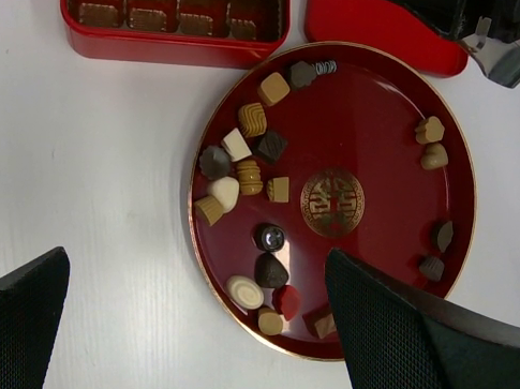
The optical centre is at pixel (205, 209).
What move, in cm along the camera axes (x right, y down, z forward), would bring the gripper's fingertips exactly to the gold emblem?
[12.9, -2.6, 26.9]
